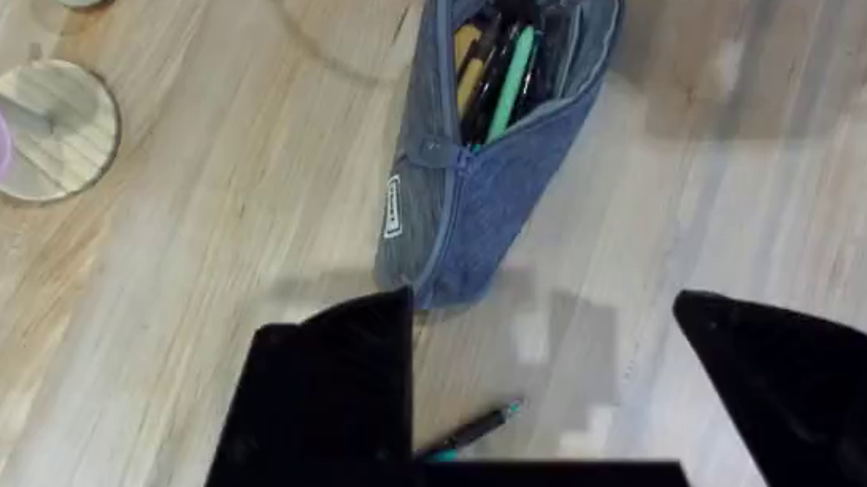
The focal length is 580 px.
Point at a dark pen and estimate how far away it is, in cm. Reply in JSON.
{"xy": [475, 429], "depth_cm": 37.6}
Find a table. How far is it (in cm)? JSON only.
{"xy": [199, 268], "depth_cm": 39.7}
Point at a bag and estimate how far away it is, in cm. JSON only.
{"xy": [491, 157], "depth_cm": 32.4}
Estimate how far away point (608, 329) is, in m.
0.39
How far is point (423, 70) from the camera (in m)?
0.34
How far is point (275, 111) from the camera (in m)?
0.41
